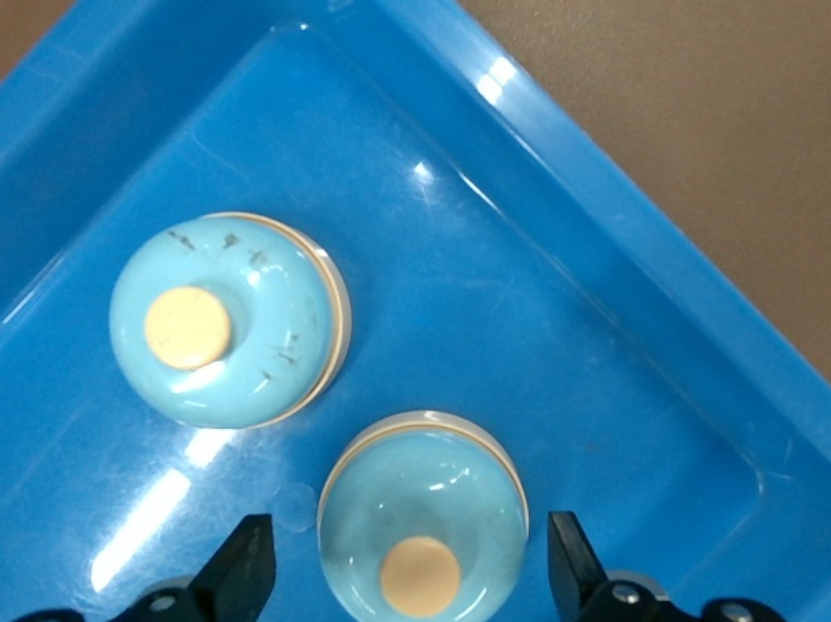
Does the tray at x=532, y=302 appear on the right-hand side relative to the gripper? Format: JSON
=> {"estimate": true}
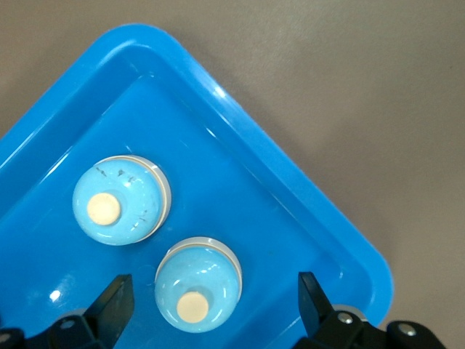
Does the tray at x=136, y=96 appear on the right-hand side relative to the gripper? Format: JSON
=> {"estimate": false}
